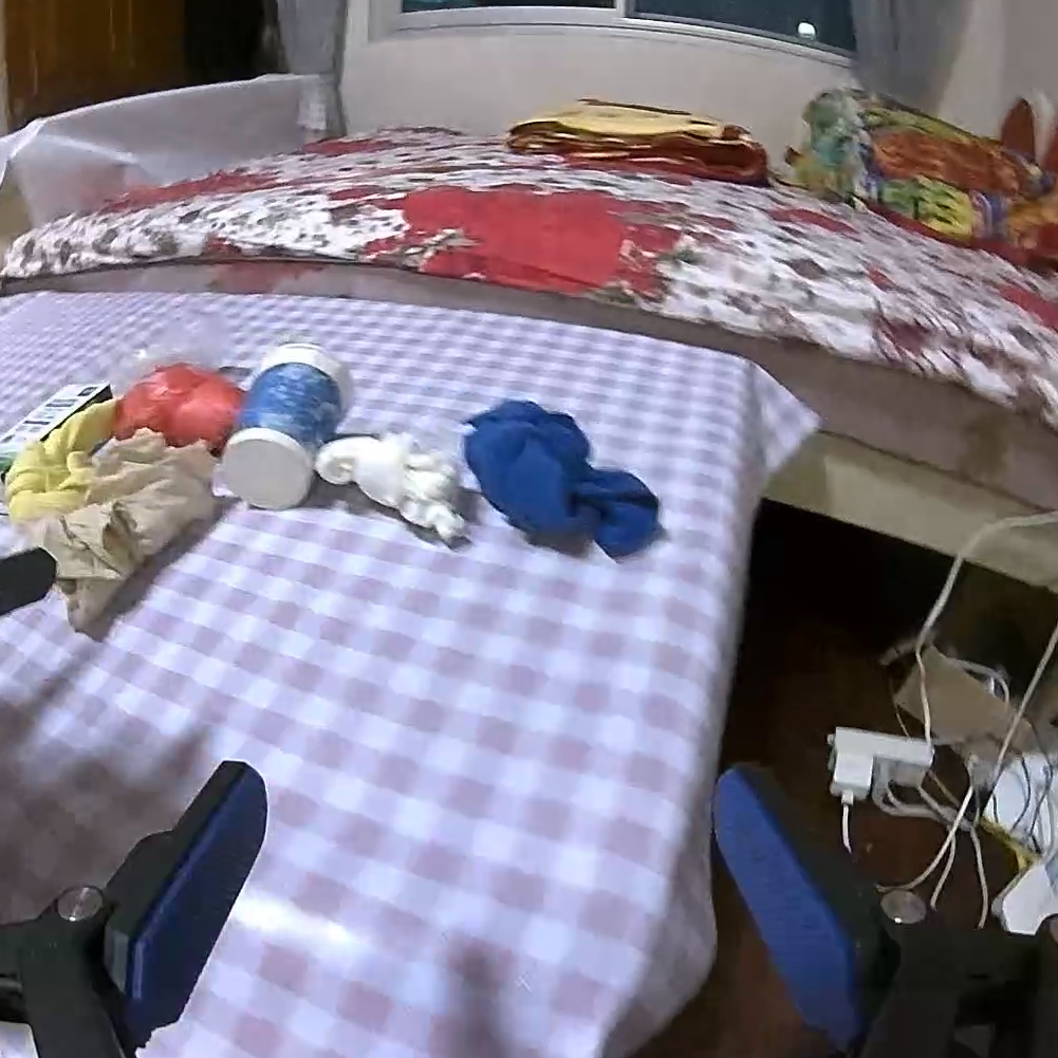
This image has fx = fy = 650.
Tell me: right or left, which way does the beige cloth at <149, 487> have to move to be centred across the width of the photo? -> Right.
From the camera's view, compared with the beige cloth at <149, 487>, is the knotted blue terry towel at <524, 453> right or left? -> Right.
